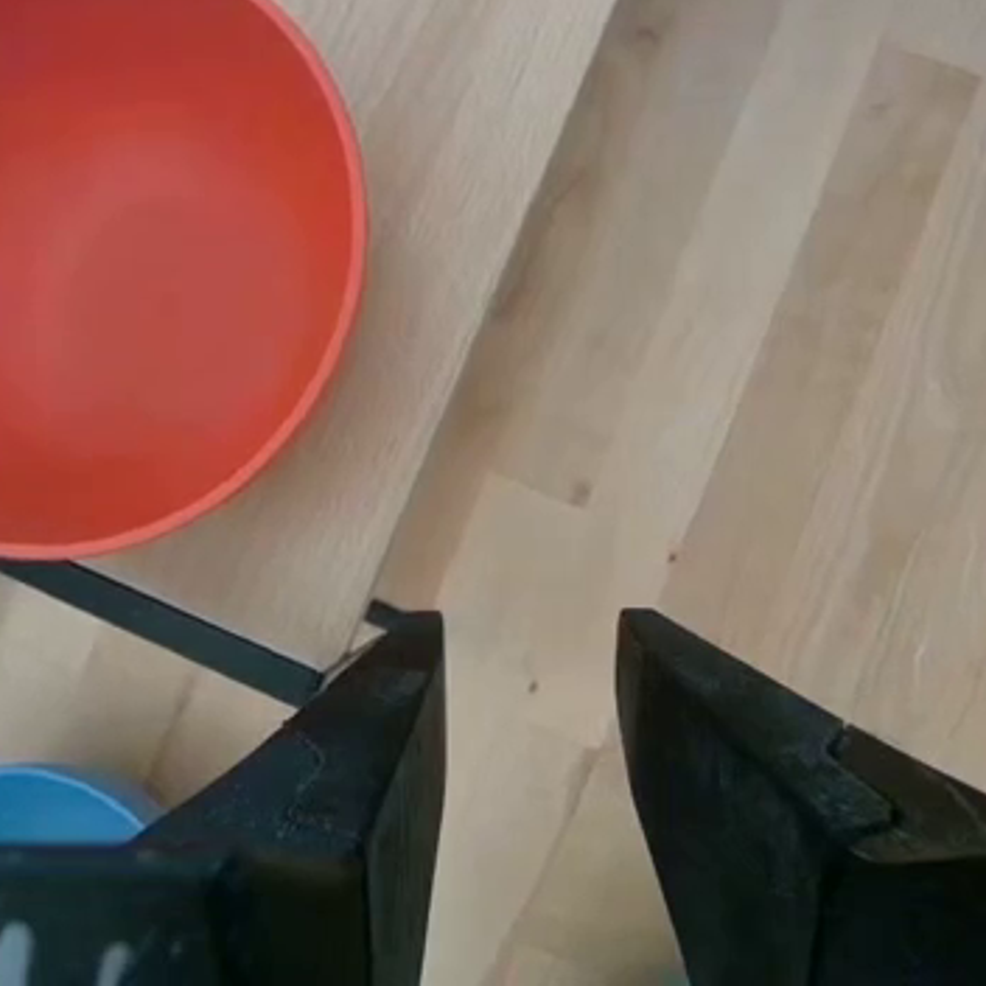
Q: To reach the red bowl at pixel (63,231) from the image centre, should the gripper move away from or towards the image's right edge?
A: away from
Q: To move the teal plastic bowl at pixel (7,805) away from the middle of the image, do I slide it left or right?
A: left
